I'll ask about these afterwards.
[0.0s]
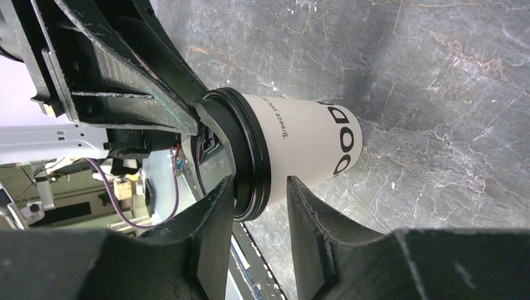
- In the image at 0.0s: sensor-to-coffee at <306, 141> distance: 0.173 m
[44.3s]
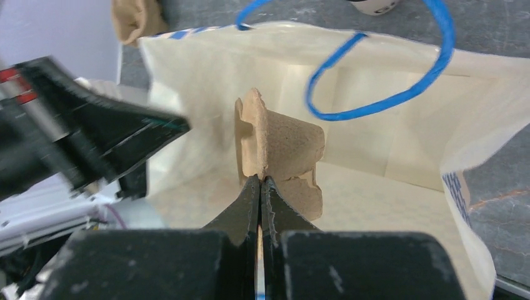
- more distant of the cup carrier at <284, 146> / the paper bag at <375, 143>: the paper bag
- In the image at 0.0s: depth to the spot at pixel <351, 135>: 0.207 m
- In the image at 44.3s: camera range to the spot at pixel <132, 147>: 0.230 m
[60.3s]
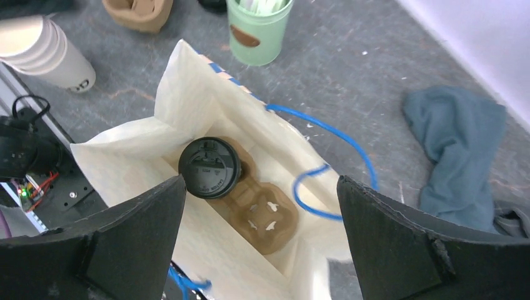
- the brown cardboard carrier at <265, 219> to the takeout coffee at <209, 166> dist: 0.174 m
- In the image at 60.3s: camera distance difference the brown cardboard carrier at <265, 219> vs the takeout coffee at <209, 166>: 0.115 m
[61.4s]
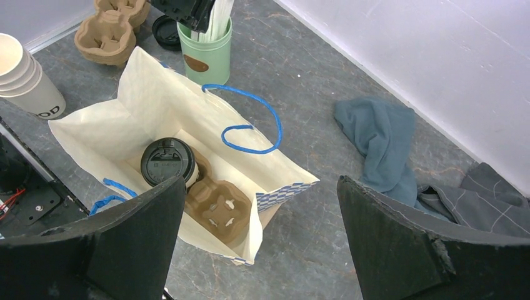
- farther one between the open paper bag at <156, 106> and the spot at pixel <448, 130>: the spot at pixel <448, 130>
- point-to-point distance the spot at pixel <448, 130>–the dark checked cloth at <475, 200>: 0.196 m
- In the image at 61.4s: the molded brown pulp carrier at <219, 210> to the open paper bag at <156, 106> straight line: 0.244 m
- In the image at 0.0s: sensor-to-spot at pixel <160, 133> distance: 0.552 m
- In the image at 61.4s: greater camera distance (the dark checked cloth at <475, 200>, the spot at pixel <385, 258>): the dark checked cloth at <475, 200>
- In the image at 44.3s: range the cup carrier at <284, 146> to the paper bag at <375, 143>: 0.288 m
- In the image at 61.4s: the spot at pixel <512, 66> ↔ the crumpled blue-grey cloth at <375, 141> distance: 0.293 m
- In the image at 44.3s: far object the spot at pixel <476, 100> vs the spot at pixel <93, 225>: the spot at pixel <93, 225>
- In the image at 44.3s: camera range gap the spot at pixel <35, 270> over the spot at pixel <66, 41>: 0.128 m
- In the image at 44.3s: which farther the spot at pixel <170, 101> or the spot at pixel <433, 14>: the spot at pixel <433, 14>
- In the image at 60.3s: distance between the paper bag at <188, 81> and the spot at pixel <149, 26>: 0.292 m
